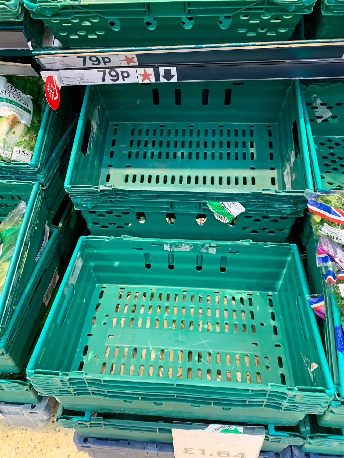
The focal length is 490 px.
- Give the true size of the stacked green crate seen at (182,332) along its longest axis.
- The maximum extent of the stacked green crate seen at (182,332) is roughly 621 mm.
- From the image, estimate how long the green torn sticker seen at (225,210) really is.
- The overall length of the green torn sticker seen at (225,210) works out to 74 mm.
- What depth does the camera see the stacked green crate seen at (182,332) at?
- Looking through the camera, the stacked green crate seen at (182,332) is about 1120 mm away.
